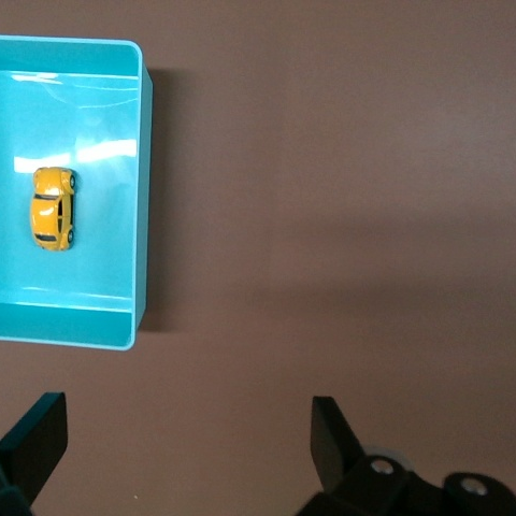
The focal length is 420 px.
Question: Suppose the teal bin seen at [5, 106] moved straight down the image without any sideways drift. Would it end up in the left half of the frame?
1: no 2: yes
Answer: 2

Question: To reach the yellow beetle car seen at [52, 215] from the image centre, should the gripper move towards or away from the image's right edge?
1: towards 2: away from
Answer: 2

